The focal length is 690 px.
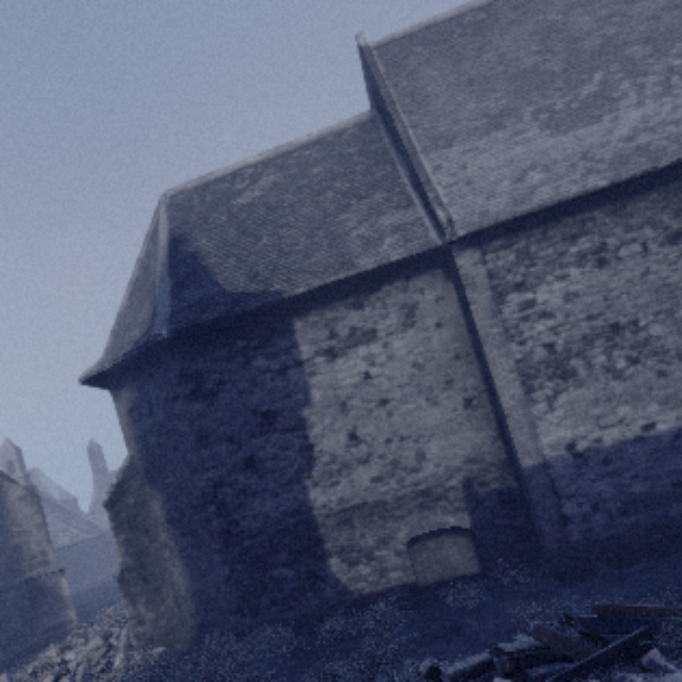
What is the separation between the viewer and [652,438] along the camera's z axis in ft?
46.3

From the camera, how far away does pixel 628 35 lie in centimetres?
1748

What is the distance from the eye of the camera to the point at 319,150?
1886 centimetres

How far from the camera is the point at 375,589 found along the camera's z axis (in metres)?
14.4

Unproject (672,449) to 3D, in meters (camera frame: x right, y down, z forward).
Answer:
(5.97, 2.15, 14.08)

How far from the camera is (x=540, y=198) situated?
14632 millimetres

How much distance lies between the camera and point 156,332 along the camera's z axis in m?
14.7

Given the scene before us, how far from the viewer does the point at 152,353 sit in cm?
1587

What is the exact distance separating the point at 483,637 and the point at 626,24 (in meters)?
13.6

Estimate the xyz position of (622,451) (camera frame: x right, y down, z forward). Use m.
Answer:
(5.14, 2.21, 14.10)

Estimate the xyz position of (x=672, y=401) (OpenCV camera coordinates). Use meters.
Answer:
(5.97, 1.28, 14.23)

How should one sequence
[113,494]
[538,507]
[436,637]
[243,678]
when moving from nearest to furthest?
[243,678] < [436,637] < [538,507] < [113,494]

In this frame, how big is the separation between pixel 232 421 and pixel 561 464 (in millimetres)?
6600

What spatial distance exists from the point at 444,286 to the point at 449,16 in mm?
7988

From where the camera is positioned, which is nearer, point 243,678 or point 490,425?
point 243,678

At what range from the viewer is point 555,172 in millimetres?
15115

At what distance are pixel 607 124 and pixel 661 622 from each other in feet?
34.0

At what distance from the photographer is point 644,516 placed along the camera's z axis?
1389 centimetres

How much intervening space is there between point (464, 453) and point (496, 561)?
231 cm

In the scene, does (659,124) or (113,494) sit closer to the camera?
(659,124)

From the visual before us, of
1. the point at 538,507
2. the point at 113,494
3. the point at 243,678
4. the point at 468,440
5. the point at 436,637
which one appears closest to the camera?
the point at 243,678

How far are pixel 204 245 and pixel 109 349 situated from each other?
3.61 meters

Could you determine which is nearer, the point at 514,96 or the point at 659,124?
the point at 659,124
